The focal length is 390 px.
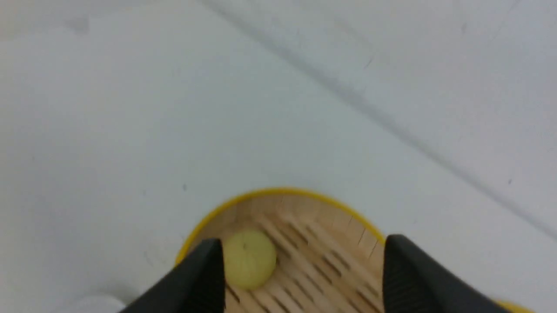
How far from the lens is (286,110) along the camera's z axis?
65.0 cm

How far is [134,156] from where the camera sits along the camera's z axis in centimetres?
52.3

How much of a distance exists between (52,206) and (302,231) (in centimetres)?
28.6

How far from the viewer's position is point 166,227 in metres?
0.46

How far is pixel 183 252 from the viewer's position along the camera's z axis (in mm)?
376

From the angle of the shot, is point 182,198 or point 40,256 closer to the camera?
point 40,256

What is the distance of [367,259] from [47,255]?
0.33 m

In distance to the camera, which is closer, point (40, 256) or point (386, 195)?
point (40, 256)

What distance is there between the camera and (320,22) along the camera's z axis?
678 millimetres

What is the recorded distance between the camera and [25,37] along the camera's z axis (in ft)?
2.19

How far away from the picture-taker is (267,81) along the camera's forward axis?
702 millimetres

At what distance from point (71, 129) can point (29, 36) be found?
0.26 metres

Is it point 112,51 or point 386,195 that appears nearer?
point 386,195

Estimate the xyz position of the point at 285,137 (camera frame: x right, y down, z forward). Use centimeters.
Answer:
(-0.3, -4.0, 60.0)

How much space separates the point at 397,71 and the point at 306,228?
1.012 feet

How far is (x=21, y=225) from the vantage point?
429mm

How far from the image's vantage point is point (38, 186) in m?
0.47

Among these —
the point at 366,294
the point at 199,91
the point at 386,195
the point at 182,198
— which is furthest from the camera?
the point at 199,91

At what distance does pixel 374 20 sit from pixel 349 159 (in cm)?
21.5

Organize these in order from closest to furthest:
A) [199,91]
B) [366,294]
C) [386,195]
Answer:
[366,294]
[386,195]
[199,91]

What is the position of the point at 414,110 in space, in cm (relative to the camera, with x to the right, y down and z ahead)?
(19.8, -8.4, 61.6)

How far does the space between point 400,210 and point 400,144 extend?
14.6cm

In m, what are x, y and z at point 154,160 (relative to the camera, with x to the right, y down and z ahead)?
(-0.176, -0.005, 0.524)
